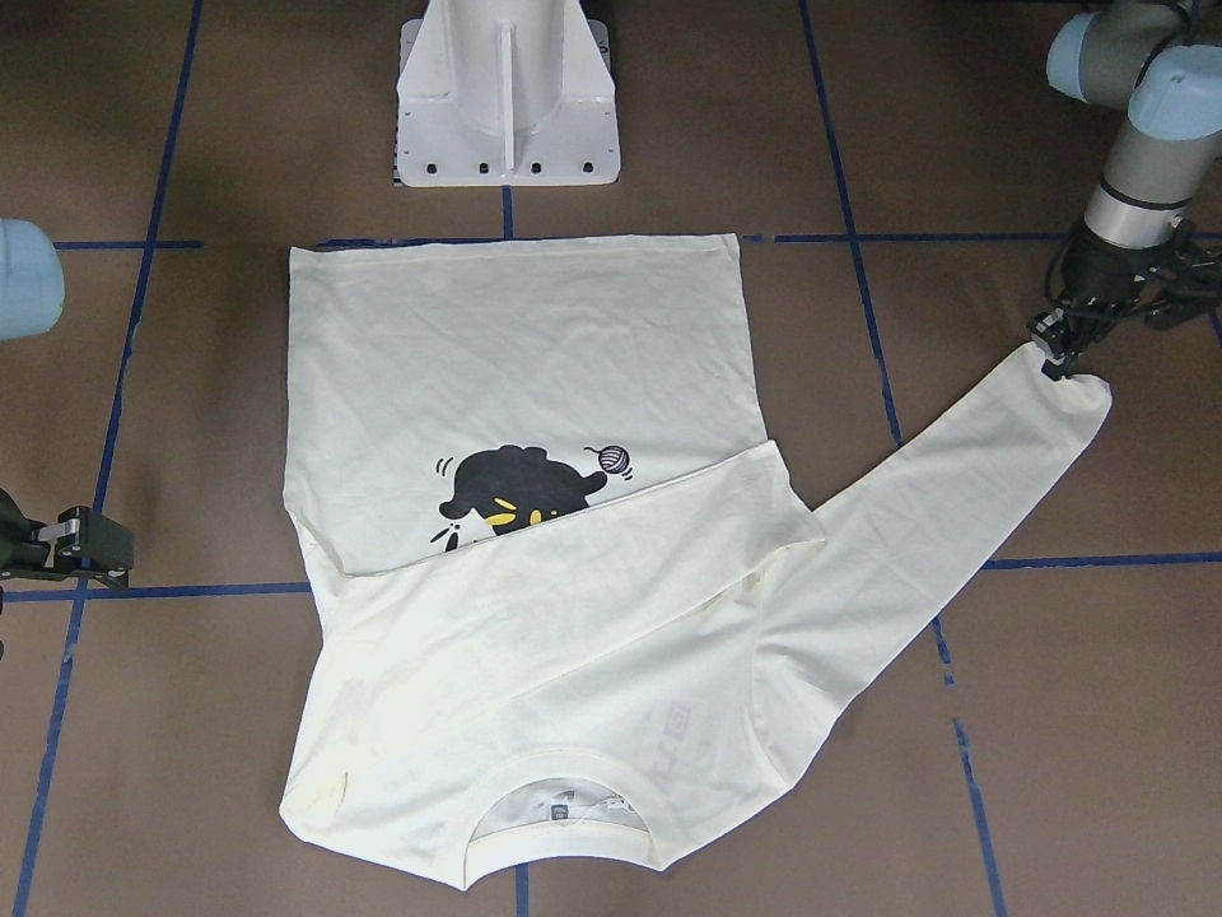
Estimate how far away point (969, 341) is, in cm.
96.9
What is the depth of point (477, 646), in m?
0.803
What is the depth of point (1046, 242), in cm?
103.2
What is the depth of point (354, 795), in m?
0.747
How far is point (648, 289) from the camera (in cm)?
97.7
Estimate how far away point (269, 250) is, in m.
0.975
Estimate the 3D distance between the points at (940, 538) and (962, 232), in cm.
39.4
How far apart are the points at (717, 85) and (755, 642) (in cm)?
71.8
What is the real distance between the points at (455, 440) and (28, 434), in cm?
42.5
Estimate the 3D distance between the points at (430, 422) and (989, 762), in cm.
61.0
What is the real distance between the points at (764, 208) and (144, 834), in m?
0.896
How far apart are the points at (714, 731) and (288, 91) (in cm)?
89.2
